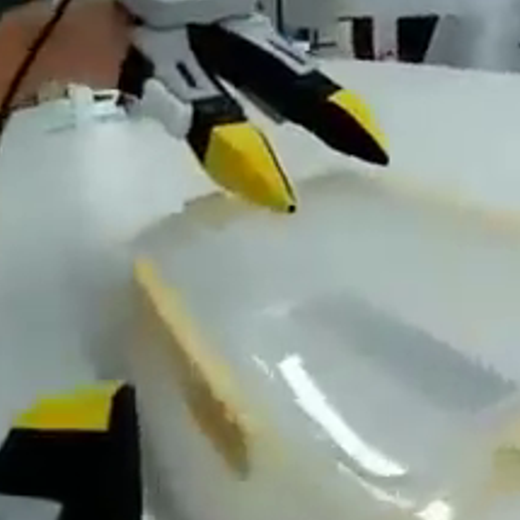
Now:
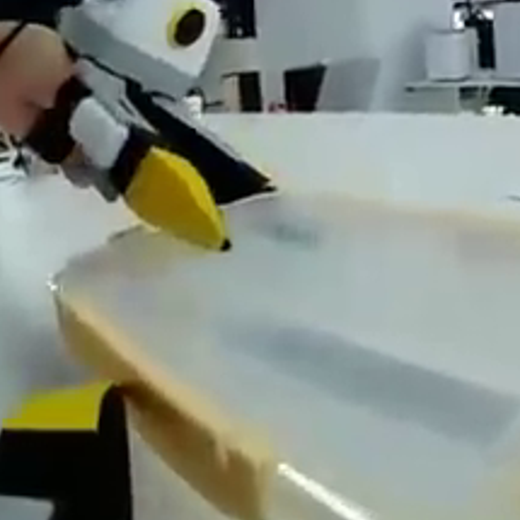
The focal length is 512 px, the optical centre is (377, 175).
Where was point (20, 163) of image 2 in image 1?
[121, 102]
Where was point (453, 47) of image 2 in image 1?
out of view
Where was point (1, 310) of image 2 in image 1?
[84, 253]
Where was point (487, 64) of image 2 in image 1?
out of view
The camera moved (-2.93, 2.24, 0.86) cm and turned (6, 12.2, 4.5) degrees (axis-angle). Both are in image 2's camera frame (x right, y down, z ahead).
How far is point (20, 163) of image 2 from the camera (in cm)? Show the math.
Match in image 1: (121, 102)
Lens distortion: too large to triangulate
Depth ≈ 85.3 cm
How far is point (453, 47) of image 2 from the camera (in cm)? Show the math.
Match in image 1: out of view, so can't triangulate
Depth ≈ 280.9 cm
